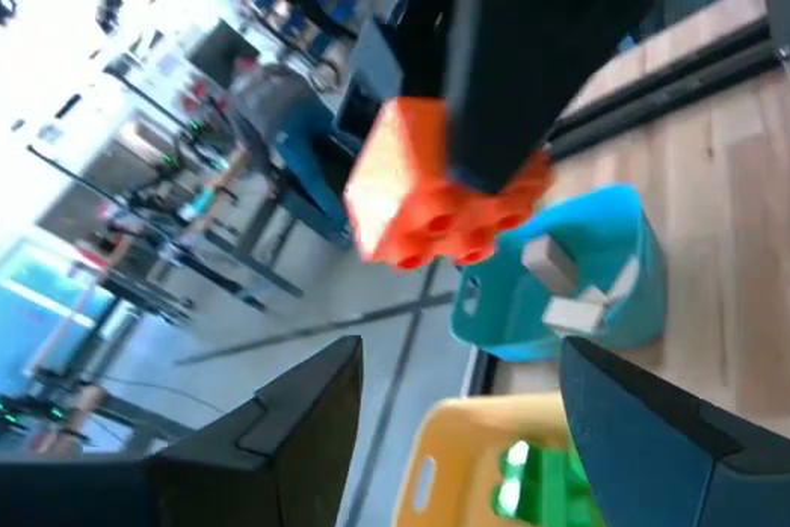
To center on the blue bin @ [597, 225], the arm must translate right.
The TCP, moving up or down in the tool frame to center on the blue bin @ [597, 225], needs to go 0.068 m down.
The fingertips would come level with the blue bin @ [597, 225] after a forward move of 0.397 m.
